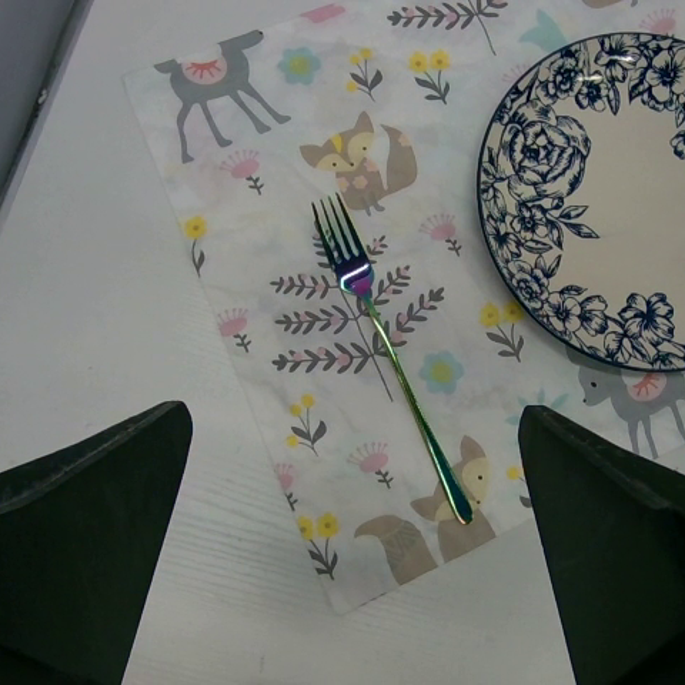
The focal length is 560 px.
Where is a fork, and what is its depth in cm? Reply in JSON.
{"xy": [347, 257], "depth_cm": 34.0}
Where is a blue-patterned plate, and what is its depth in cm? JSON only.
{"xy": [645, 193], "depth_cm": 35.6}
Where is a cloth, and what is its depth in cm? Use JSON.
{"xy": [386, 89], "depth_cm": 35.4}
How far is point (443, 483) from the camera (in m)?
0.33
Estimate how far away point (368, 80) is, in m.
0.35
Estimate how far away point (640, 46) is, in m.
0.35
